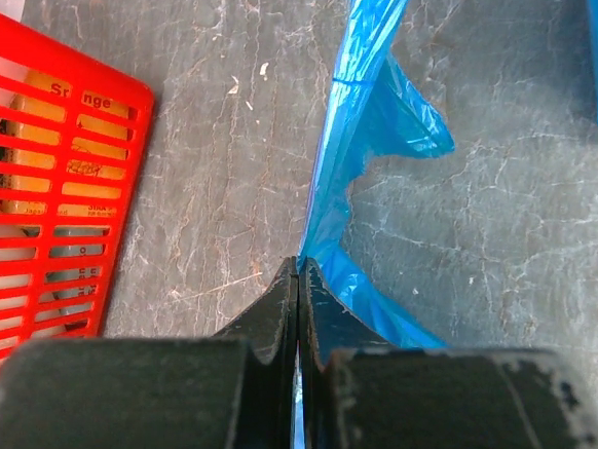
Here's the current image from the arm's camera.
What is the depth value of the point at (274, 101)?
A. 1384 millimeters
B. 770 millimeters
C. 238 millimeters
D. 428 millimeters
-> C
How far apart are the point at (332, 33) and the point at (341, 336) in real space, point to point?
A. 186 millimeters
B. 120 millimeters
C. 447 millimeters
D. 288 millimeters
-> A
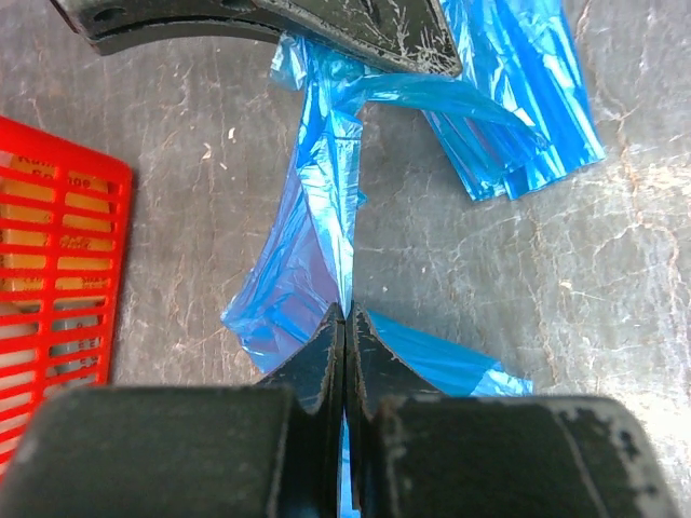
What is the depth value of the point at (476, 73)?
A. 678 millimeters
B. 378 millimeters
C. 211 millimeters
-> C
How far apart are the point at (432, 441) and the point at (83, 187) in real space, point to point?
A. 177 millimeters
B. 95 millimeters
C. 327 millimeters
D. 605 millimeters
-> C
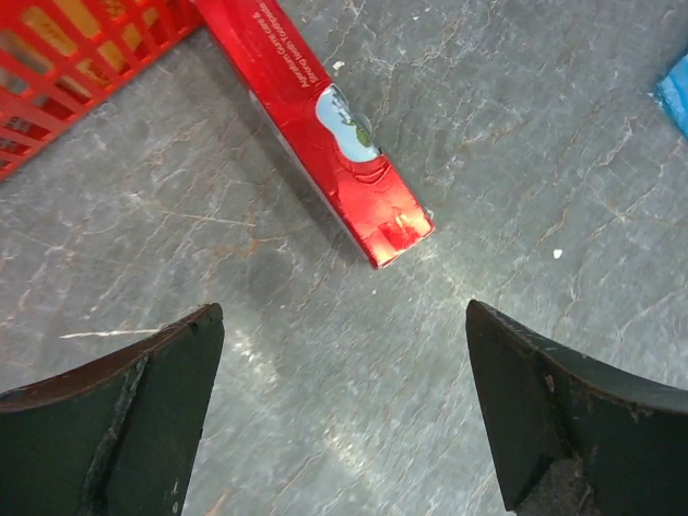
What is the depth value of the point at (292, 488)?
A. 122 millimeters
B. 453 millimeters
C. 292 millimeters
D. 189 millimeters
-> C
How far apart are the point at (363, 138) and the point at (152, 121) in real space, point to point?
A. 578 millimeters
B. 287 millimeters
C. 142 millimeters
-> C
